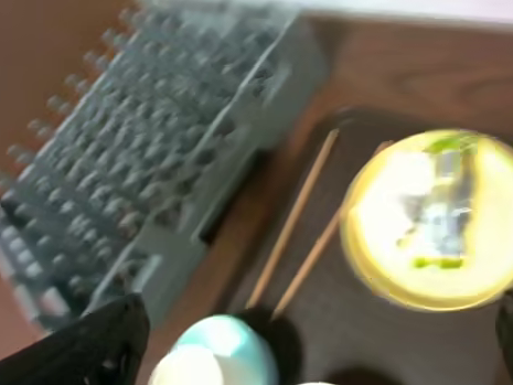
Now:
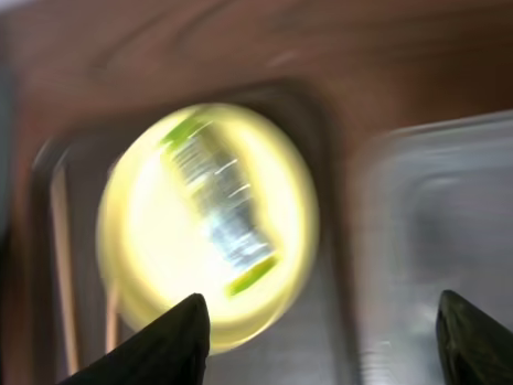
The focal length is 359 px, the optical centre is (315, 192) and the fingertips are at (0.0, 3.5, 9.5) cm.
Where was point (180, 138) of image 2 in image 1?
[448, 146]
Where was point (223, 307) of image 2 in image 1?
[402, 272]
